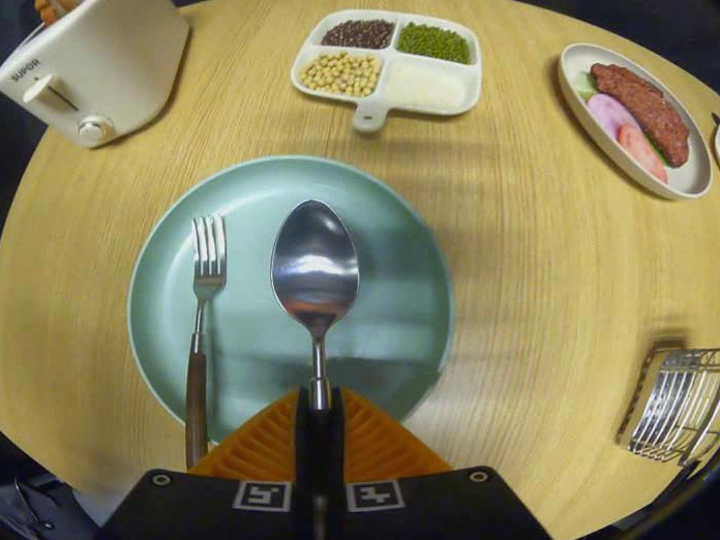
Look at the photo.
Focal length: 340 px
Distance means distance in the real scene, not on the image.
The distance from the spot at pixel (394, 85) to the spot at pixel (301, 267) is 0.21 m.
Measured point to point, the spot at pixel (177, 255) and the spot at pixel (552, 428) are 0.32 m apart.
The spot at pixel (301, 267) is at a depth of 0.16 m.
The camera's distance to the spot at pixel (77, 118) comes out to 0.20 m.
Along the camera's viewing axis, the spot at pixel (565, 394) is 0.20 m out.
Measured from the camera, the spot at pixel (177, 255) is 0.22 m away.
